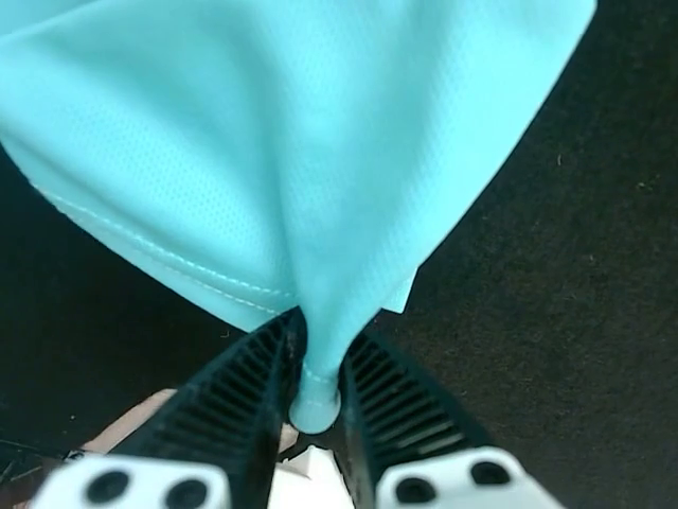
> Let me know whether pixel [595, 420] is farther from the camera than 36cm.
No
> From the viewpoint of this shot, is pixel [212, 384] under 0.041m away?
No
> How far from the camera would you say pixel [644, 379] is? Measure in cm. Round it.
17cm
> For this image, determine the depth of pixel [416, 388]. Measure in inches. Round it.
4in
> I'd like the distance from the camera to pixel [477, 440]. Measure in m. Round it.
0.09m
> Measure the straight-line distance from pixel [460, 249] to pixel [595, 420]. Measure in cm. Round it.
9cm
